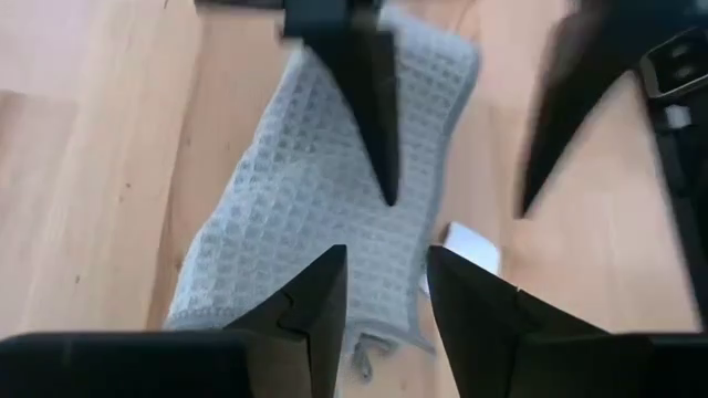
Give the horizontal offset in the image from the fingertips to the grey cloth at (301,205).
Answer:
left 3.3 centimetres
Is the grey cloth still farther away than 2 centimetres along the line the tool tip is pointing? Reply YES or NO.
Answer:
YES
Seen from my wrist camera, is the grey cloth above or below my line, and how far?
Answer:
up 0.3 centimetres
